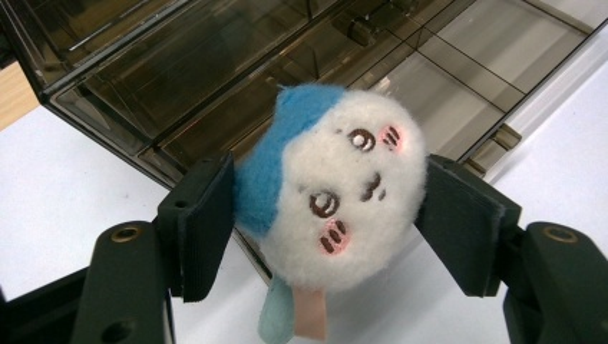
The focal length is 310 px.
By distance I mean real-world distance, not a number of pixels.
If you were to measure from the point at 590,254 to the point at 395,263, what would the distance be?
9.0 centimetres

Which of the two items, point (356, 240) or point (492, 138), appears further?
point (492, 138)

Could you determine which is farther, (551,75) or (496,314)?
(551,75)

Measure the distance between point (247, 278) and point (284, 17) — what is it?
11.6 centimetres

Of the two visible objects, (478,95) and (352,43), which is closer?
(352,43)

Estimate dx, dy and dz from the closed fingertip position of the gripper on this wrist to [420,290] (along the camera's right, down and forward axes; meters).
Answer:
(0.043, 0.046, 0.026)

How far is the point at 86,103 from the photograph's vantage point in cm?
7.9

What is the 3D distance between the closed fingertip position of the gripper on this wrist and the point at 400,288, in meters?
0.063

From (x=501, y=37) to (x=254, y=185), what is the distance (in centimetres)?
18.9

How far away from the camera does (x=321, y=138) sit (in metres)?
0.077

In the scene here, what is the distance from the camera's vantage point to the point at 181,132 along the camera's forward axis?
0.109 m

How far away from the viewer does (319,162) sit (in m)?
0.075

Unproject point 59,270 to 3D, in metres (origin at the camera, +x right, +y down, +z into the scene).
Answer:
(-0.131, 0.053, 0.166)

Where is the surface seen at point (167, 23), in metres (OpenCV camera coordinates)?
(-0.035, -0.037, 0.078)

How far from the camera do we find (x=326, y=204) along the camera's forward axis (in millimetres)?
75

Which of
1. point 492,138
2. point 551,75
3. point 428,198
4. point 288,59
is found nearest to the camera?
point 428,198

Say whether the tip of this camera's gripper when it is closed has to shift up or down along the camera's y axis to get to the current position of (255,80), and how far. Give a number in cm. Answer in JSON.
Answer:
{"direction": "up", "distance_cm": 4.2}

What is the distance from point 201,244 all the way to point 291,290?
29 millimetres

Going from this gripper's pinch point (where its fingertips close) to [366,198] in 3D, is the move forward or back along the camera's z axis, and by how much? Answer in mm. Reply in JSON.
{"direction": "back", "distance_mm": 37}

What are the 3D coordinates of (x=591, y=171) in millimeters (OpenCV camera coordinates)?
(139, 0, 150)

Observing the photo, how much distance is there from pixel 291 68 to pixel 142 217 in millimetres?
117

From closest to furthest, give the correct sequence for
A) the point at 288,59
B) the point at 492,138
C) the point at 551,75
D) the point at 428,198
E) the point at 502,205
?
1. the point at 502,205
2. the point at 428,198
3. the point at 288,59
4. the point at 492,138
5. the point at 551,75

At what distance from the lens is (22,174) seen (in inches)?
7.69

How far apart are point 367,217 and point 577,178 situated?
0.451 ft

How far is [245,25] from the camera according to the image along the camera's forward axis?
95 millimetres

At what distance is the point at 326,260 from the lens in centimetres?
7.7

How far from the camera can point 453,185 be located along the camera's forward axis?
0.078 meters
